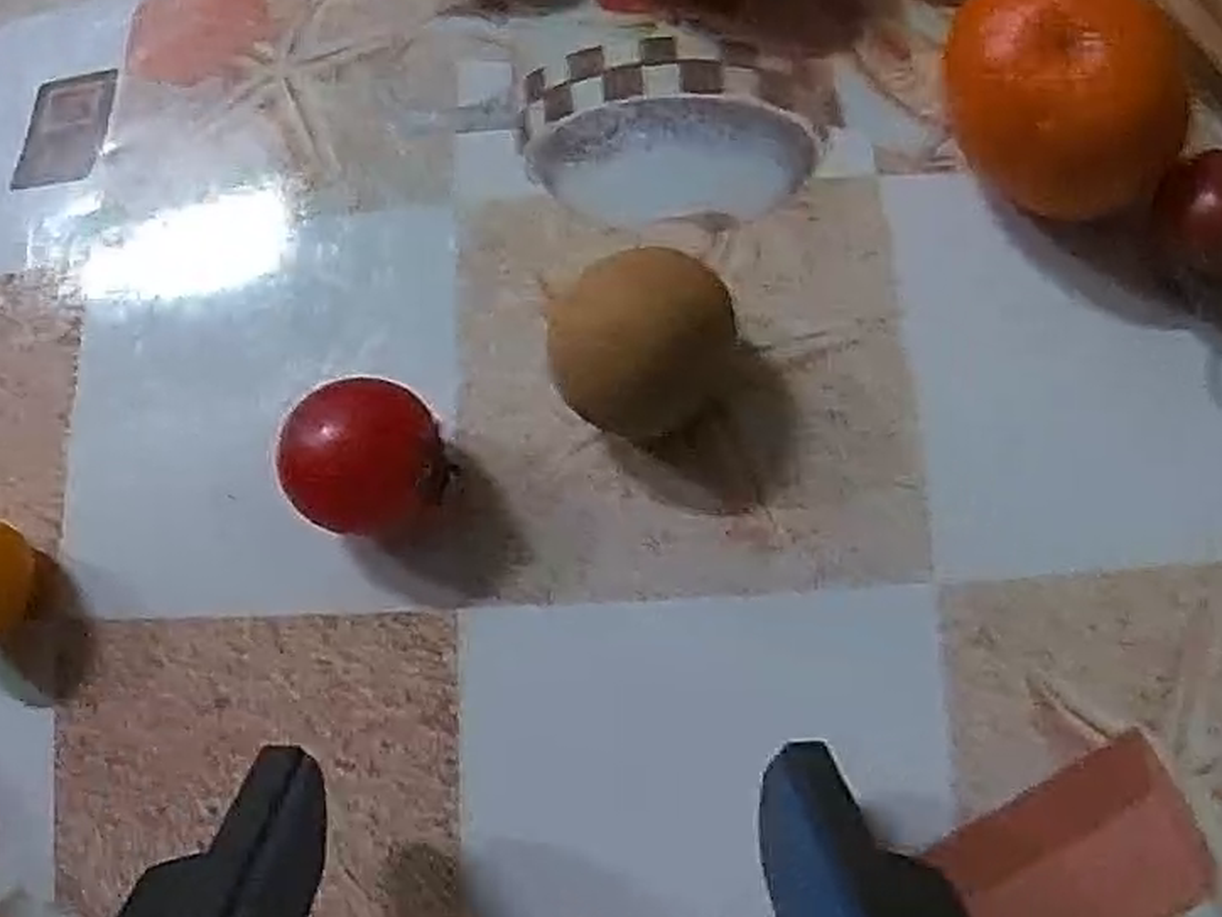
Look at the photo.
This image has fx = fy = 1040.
Q1. If the camera swivels sideways, in which direction, left or right, does the red cherry tomato at (x=362, y=458) get centred before it is lost?
Options: left | right
A1. left

Q2. After mirroring the image left-to-right, is the red cherry tomato at (x=362, y=458) on the left or right side?
Options: left | right
A2. right

